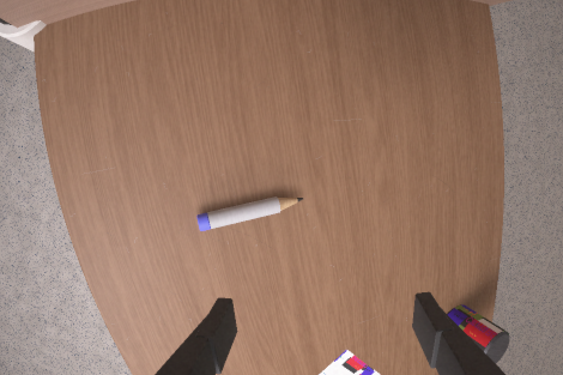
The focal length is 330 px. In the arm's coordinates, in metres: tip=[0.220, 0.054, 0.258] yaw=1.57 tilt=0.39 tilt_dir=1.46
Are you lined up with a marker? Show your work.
Marker: pixel (243, 212)
Spot straight below the gripper: (245, 209)
Error right in the picture ≈ -0.003 m
Error up in the picture ≈ -0.003 m
Picture right, in the arm's axes = (cos(yaw), sin(yaw)) = (cos(1.57), sin(1.57)) = (0.001, 1.000)
Picture up, in the arm's axes = (-sin(yaw), cos(yaw)) = (-1.000, 0.001)
Move = error right * picture right + error up * picture up = -0.003 * (0.001, 1.000) + (-0.003) * (-1.000, 0.001) = (0.003, -0.003) m
Target = tip + move = (0.220, 0.054) + (0.003, -0.003) = (0.223, 0.051) m
Length of the move = sqrt(0.003^2 + (-0.003)^2) = 0.004 m
Lined up (within 0.02 m)? 0.004 < 0.02, so yes
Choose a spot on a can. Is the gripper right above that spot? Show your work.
Can: pixel (482, 331)
Spot straight below the gripper: (245, 209)
Error right in the picture ≈ 0.325 m
Error up in the picture ≈ -0.232 m
Picture right, in the arm's axes = (cos(yaw), sin(yaw)) = (cos(1.57), sin(1.57)) = (0.001, 1.000)
Picture up, in the arm's axes = (-sin(yaw), cos(yaw)) = (-1.000, 0.001)
Move = error right * picture right + error up * picture up = 0.325 * (0.001, 1.000) + (-0.232) * (-1.000, 0.001) = (0.232, 0.325) m
Target = tip + move = (0.220, 0.054) + (0.232, 0.325) = (0.452, 0.379) m
Length of the move = sqrt(0.232^2 + 0.325^2) = 0.399 m
Lined up (within 0.02 m)? 0.399 >= 0.02, so no
